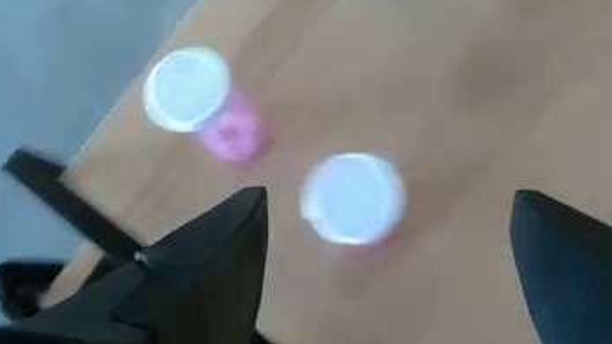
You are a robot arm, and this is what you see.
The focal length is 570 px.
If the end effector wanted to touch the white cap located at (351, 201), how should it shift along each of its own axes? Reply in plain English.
Move 1.0 cm left, 2.4 cm down and 5.0 cm forward.

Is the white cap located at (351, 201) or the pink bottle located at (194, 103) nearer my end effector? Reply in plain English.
The white cap — that one's closer.

